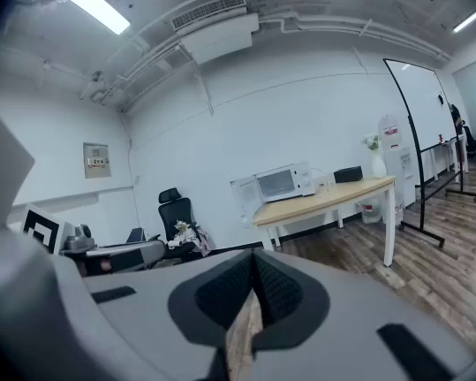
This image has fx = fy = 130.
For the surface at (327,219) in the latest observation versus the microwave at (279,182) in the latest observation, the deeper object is the surface at (327,219) in the latest observation.
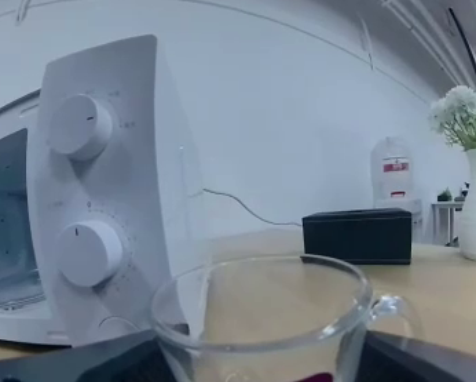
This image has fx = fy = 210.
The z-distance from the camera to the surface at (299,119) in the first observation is 1.53 meters.
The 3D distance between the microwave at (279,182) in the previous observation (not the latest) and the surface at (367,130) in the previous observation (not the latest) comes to 1.76 meters.
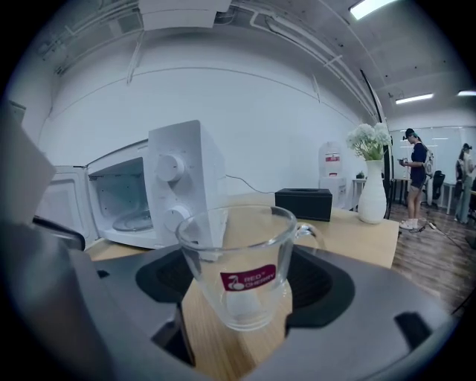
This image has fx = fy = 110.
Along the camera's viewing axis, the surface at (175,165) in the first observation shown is 2.01 meters out.
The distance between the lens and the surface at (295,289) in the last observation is 0.06 meters.
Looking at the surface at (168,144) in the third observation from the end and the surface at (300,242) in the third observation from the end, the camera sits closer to the surface at (300,242) in the third observation from the end.
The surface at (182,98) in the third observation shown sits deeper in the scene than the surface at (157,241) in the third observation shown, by 0.61 meters.
